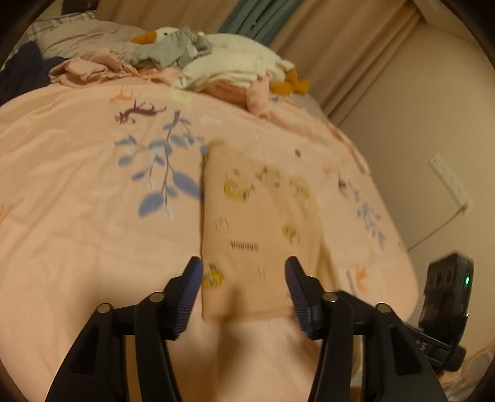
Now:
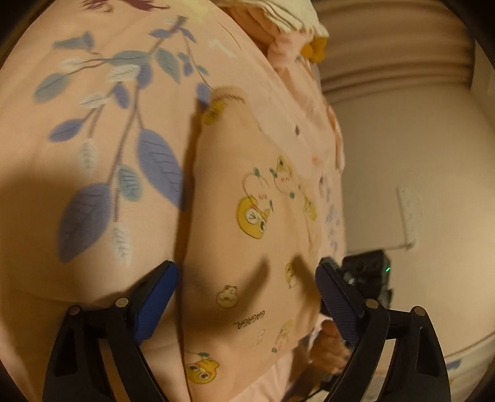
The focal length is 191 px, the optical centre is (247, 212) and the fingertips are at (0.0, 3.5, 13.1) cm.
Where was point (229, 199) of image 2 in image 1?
[219, 185]
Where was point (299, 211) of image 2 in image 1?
[289, 195]
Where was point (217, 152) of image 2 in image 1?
[210, 169]
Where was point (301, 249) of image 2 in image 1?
[294, 218]
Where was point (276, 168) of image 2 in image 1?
[261, 173]
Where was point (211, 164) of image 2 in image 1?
[209, 175]
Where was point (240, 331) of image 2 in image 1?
[236, 252]
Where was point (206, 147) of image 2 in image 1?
[207, 171]
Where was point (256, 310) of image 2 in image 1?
[247, 240]
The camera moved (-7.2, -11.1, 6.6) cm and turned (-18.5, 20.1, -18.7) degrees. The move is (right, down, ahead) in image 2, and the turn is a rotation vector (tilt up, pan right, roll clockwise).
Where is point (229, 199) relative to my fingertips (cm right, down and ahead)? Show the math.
In image 1: (219, 185)
Lens distortion: small
Without the rotation = (219, 185) rotated by (18.5, -20.1, 18.7) degrees = (161, 86)
Disparity in y = 86 − 199 = -113 px
Pixels from centre = 86 − 212 = -126 px
Depth = (focal length × move down − pixels from centre × move ahead) / disparity = (191 × (-11.1) − (-126) × 6.6) / (-113) = (-2120.1 − (-831.6)) / (-113) = -1288.5 / (-113) = 11.4 cm
Right of the camera = (x − centre x) × depth / focal length = (229 − 247) × 11.4 / 191 = -1.1 cm
Down from the camera = (y − centre y) × depth / focal length = (199 − 212) × 11.4 / 191 = -0.8 cm
From the fingertips = (right, down, depth) − fingertips = (-1.1, -0.8, 11.4) − (0.0, 3.5, 13.1) = (-1.1, -4.3, -1.7) cm
Would closing now pinch that exact spot? no
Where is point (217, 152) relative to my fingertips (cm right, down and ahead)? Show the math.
In image 1: (210, 169)
Lens distortion: small
Without the rotation = (210, 169) rotated by (18.5, -20.1, 18.7) degrees = (154, 58)
Disparity in y = 58 − 152 = -94 px
Pixels from centre = 58 − 212 = -154 px
Depth = (focal length × move down − pixels from centre × move ahead) / disparity = (191 × (-11.1) − (-154) × 6.6) / (-94) = (-2120.1 − (-1016.4)) / (-94) = -1103.7 / (-94) = 11.7 cm
Right of the camera = (x − centre x) × depth / focal length = (217 − 247) × 11.7 / 191 = -1.8 cm
Down from the camera = (y − centre y) × depth / focal length = (152 − 212) × 11.7 / 191 = -3.7 cm
From the fingertips = (right, down, depth) − fingertips = (-1.8, -3.7, 11.7) − (0.0, 3.5, 13.1) = (-1.8, -7.2, -1.4) cm
Would closing now pinch that exact spot? no
